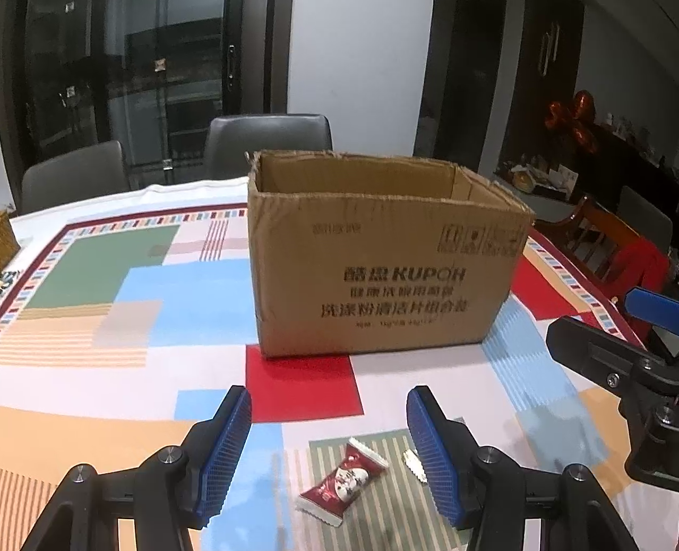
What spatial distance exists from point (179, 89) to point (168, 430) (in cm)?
341.3

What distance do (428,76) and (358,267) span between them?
3.66m

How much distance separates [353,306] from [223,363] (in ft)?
0.42

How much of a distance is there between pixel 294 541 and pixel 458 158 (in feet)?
11.01

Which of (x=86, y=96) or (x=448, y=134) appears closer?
(x=86, y=96)

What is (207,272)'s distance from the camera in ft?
1.26

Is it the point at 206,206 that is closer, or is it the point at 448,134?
the point at 206,206

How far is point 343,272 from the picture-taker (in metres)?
0.24

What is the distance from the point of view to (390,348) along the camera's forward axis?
0.30 metres

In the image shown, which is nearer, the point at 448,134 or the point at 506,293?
the point at 506,293

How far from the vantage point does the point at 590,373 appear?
0.272 feet

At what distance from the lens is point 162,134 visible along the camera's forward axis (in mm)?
1291

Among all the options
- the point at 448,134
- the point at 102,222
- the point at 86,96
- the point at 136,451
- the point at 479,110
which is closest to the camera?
the point at 136,451

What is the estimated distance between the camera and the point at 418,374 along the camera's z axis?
0.28 meters

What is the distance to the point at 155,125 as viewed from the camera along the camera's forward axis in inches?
49.32

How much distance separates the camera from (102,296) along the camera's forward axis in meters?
0.33

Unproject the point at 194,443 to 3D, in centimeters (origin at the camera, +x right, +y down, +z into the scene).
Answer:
(-4.1, 4.7, 7.7)

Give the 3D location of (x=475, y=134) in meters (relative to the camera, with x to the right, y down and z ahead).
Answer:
(1.246, -1.324, 2.633)

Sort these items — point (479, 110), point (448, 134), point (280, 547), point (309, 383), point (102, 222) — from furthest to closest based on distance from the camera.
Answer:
point (448, 134) → point (479, 110) → point (102, 222) → point (309, 383) → point (280, 547)

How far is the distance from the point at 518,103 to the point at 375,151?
5.169ft

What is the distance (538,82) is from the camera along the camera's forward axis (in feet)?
6.15

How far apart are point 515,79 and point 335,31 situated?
5.543 ft

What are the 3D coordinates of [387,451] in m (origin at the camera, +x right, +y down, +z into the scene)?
(0.037, 0.132, 0.220)
